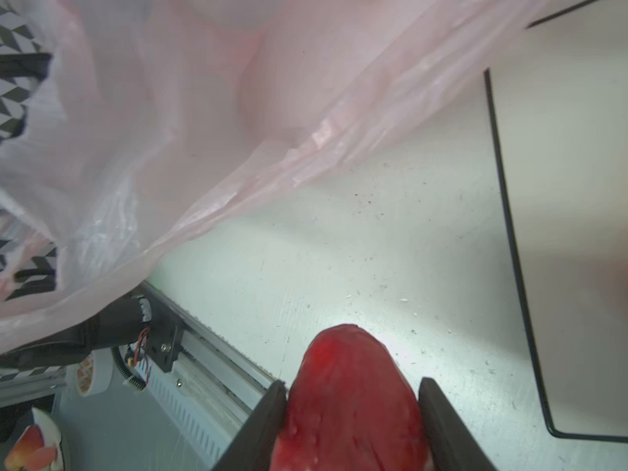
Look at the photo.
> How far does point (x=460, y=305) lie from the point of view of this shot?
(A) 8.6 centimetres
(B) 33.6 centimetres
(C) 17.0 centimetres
(C) 17.0 centimetres
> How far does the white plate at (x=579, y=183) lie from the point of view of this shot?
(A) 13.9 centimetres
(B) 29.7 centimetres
(A) 13.9 centimetres
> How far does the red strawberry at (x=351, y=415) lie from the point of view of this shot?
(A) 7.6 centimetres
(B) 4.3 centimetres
(A) 7.6 centimetres
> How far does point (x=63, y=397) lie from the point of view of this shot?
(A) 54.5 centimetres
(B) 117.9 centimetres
(A) 54.5 centimetres
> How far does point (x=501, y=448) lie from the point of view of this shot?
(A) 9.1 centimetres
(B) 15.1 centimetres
(B) 15.1 centimetres
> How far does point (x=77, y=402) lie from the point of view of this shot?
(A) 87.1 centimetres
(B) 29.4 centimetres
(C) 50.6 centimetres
(C) 50.6 centimetres
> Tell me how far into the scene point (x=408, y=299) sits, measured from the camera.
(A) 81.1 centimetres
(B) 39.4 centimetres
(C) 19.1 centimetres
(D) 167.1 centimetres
(C) 19.1 centimetres
